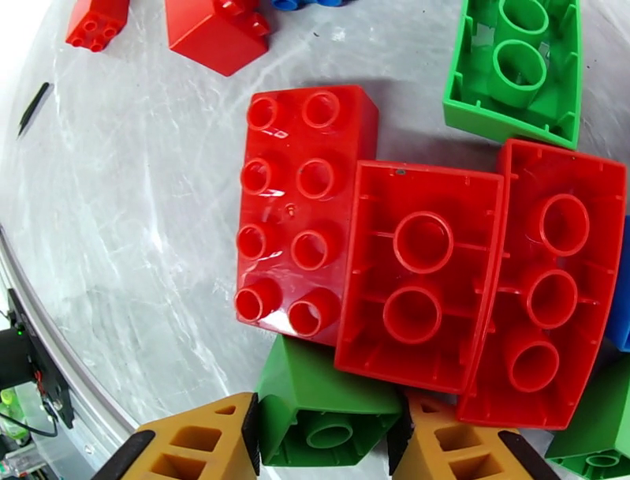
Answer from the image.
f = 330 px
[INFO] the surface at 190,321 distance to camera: 12.4 centimeters
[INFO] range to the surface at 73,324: 17.7 centimeters
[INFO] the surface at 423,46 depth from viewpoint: 8.2 centimeters
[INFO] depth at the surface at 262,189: 7.8 centimeters
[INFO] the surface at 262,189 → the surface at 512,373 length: 7.3 centimeters
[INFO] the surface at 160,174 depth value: 12.6 centimeters
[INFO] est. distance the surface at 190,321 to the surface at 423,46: 12.9 centimeters
